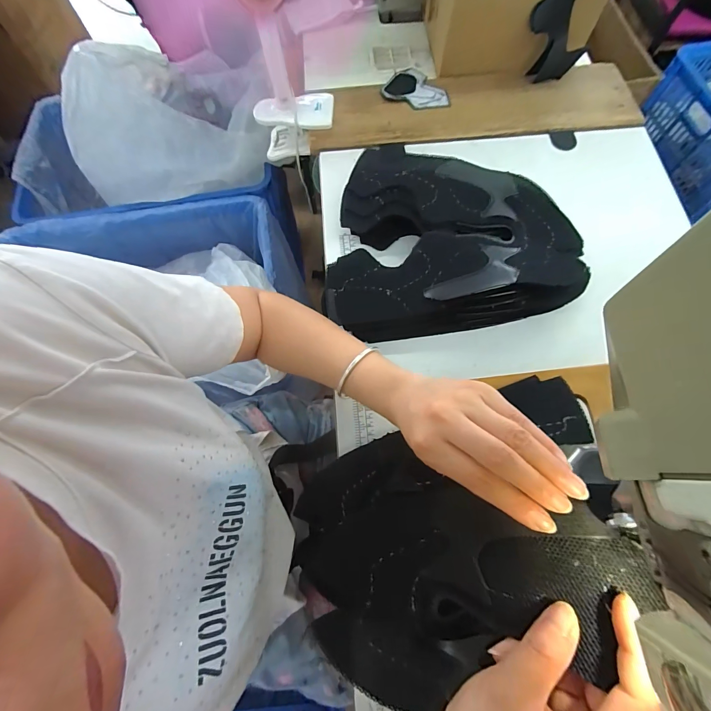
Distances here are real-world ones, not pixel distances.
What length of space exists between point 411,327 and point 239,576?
318 millimetres

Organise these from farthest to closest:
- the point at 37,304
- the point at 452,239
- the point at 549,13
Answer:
the point at 549,13
the point at 452,239
the point at 37,304

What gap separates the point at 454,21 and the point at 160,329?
0.694m

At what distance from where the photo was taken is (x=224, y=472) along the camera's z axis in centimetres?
28.0

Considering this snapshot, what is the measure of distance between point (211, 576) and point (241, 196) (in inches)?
31.34

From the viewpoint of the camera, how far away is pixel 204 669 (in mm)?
241

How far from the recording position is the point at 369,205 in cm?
48.8

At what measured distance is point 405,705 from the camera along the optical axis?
0.843 feet

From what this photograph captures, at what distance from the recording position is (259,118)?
61.5cm

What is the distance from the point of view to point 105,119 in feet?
2.517

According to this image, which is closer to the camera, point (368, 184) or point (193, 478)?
point (193, 478)

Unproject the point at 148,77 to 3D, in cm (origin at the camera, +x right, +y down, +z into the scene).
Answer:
(-55.8, -74.9, 93.7)

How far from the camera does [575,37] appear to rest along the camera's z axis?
577 mm

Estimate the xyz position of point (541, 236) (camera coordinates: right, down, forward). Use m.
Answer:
(0.236, -0.150, 0.439)

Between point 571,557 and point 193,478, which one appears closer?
point 571,557

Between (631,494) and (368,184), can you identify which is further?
(368,184)

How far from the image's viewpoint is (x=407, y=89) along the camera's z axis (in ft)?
2.076

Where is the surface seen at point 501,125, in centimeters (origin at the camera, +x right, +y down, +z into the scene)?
(24.9, -39.3, 59.4)

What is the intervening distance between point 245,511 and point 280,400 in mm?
346

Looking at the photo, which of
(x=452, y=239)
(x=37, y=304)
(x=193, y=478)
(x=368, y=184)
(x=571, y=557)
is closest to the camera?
(x=37, y=304)

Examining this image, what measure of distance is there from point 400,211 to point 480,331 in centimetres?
19.6

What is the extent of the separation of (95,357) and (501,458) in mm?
252

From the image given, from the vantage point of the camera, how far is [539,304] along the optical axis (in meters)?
0.425
